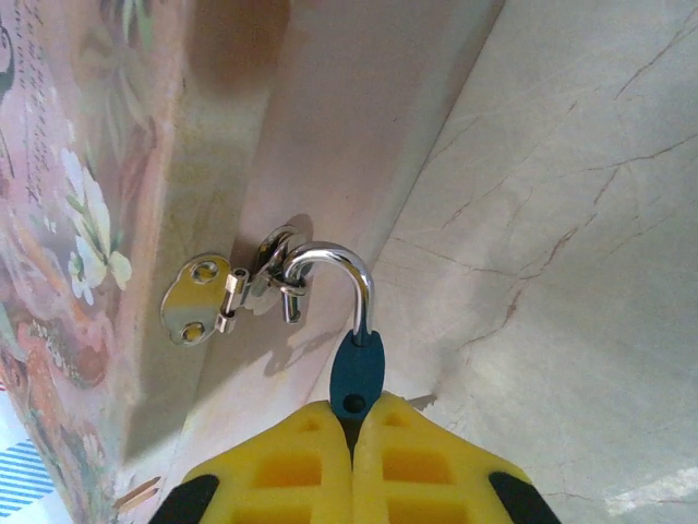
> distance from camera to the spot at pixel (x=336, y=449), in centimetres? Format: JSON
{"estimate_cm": 7}
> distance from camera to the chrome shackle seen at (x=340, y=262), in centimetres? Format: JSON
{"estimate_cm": 9}
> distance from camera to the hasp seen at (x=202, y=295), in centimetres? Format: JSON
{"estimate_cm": 8}
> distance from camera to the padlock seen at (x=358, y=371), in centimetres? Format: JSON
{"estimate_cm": 9}
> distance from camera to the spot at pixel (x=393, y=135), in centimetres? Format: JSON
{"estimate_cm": 10}
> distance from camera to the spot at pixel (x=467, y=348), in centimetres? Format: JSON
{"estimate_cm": 13}
